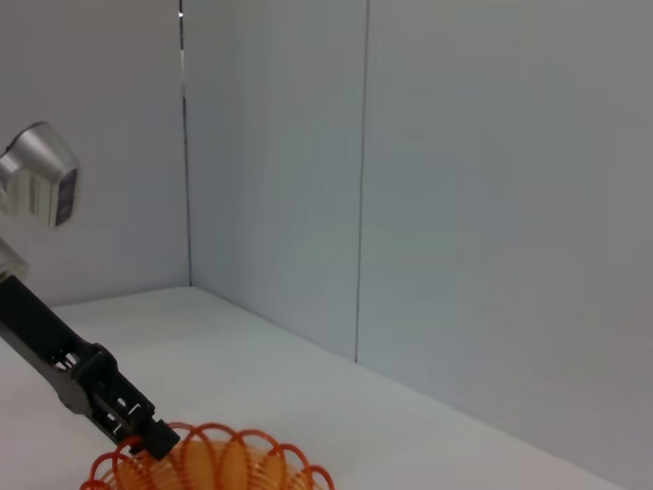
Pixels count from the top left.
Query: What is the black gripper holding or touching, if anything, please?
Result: The rim of an orange basket
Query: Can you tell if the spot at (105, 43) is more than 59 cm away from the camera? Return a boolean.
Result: True
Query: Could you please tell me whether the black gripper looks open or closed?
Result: It looks mostly closed
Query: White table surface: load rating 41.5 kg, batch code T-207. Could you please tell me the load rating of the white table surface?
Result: The load rating of the white table surface is 41.5 kg.
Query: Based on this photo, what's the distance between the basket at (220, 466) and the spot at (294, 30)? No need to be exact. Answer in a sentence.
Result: A straight line from the basket at (220, 466) to the spot at (294, 30) would be 43 cm long.
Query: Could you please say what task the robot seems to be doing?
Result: Grasping or moving a basket
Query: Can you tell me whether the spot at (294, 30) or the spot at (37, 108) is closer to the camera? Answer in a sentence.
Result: Comparing how far the spot at (294, 30) and the spot at (37, 108) are from the camera, the nearer is the spot at (294, 30).
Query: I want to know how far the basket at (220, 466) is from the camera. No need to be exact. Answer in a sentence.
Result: Measured from the camera, the basket at (220, 466) is 40 cm away.
